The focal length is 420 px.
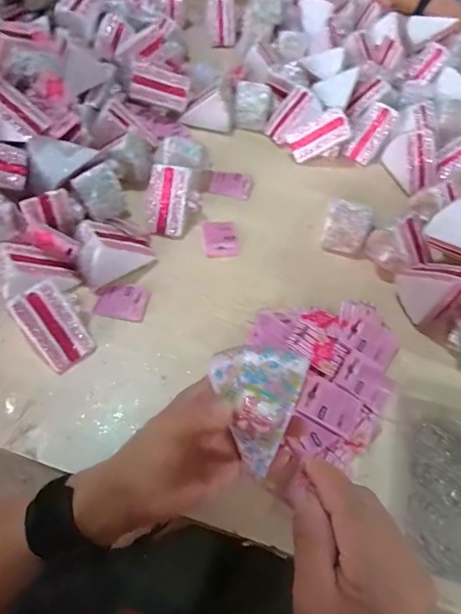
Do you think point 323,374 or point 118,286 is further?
point 118,286

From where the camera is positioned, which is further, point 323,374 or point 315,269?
point 315,269

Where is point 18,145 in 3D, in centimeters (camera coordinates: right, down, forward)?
(-23.5, -17.9, 45.8)

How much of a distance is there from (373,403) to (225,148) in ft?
1.376

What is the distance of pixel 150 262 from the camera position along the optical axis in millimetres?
502

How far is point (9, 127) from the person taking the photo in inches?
17.45

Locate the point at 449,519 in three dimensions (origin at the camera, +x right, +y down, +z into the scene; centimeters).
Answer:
(20.1, 19.5, 38.3)

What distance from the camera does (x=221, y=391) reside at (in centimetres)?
26.9

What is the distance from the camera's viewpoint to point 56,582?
274 mm

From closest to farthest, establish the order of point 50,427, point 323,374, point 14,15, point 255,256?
point 50,427, point 323,374, point 255,256, point 14,15

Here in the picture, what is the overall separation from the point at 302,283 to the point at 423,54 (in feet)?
1.799

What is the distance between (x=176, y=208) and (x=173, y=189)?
0.93 inches

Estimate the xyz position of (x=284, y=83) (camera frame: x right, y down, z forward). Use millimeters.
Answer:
(90, -370, 688)

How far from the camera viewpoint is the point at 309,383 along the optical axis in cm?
43.1

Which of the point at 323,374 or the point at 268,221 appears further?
the point at 268,221

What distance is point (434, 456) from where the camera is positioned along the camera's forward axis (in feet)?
1.368

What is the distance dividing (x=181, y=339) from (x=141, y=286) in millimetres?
82

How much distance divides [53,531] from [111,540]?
39mm

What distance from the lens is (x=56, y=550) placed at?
0.897ft

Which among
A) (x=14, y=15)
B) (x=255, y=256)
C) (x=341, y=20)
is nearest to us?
(x=255, y=256)

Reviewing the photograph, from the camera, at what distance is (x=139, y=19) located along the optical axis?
0.735 metres

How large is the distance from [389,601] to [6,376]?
37.6cm

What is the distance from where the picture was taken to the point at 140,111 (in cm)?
64.5
